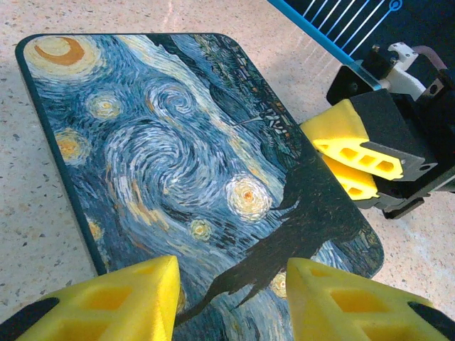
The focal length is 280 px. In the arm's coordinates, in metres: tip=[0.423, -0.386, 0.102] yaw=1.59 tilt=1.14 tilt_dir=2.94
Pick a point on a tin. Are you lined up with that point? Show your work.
Tin: pixel (185, 156)
Spot straight below the gripper: (214, 281)
Error right in the image ≈ -0.017 m
Error up in the image ≈ 0.052 m
Image right, in the arm's axes = (cos(yaw), sin(yaw)) = (cos(1.59), sin(1.59)) = (-0.019, 1.000)
Image up, in the arm's axes = (-sin(yaw), cos(yaw)) = (-1.000, -0.019)
Move = error right · image right + error up · image up = -0.017 · (-0.019, 1.000) + 0.052 · (-1.000, -0.019) = (-0.052, -0.018) m
Target = tip + move = (0.423, -0.386) + (-0.052, -0.018) = (0.371, -0.404) m
Distance to move = √((-0.052)² + (-0.018)²) = 0.055 m
Lined up (within 0.02 m)? 0.055 ≥ 0.02, so no
